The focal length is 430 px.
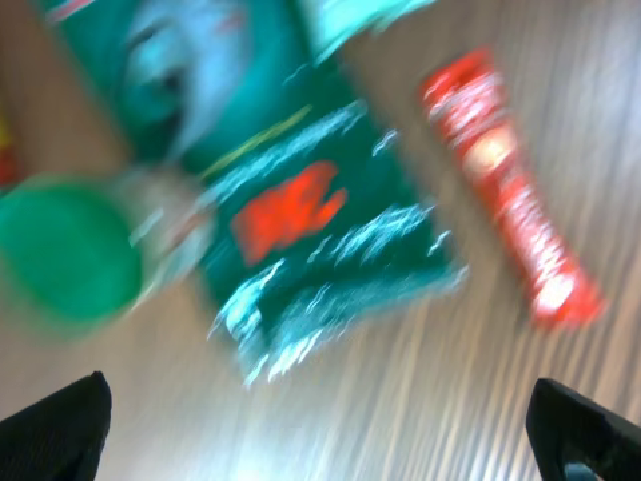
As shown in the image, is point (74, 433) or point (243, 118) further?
point (243, 118)

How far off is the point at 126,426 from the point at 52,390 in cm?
5.8

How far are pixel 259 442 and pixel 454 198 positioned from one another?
0.198m

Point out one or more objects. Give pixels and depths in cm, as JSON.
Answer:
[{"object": "green pouch", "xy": [323, 219], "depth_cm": 24.6}, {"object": "red snack stick", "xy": [509, 187], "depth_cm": 23.8}]

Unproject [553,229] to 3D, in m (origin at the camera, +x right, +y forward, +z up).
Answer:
(0.130, 0.241, 0.006)

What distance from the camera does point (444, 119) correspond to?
9.53 inches

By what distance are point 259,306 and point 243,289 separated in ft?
0.047

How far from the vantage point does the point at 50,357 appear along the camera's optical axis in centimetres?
29.5

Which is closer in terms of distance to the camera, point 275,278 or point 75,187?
point 75,187

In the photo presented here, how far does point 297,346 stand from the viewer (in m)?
0.265

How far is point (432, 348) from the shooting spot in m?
0.260

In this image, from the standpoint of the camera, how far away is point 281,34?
0.235 m

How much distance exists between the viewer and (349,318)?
10.23 inches

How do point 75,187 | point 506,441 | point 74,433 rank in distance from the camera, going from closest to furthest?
point 74,433, point 75,187, point 506,441

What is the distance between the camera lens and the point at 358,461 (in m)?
0.275

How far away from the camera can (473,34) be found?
0.774 feet

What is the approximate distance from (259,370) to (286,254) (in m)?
0.081

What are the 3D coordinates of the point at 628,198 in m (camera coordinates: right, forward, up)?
(0.169, 0.236, 0.023)
